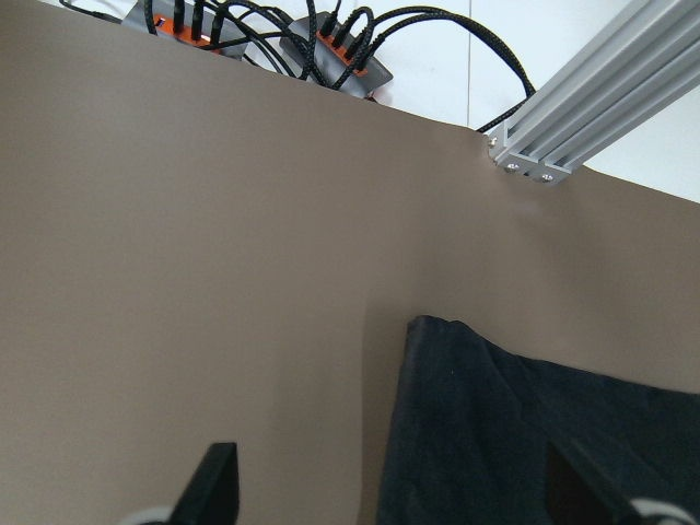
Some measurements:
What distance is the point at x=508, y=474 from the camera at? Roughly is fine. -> Approx. 32 cm
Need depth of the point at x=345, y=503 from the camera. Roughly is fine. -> Approx. 28 cm
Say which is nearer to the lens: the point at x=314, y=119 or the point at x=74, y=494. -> The point at x=74, y=494
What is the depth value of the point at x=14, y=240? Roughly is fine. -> Approx. 28 cm
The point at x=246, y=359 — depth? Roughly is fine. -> Approx. 30 cm
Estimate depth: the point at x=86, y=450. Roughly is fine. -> Approx. 25 cm
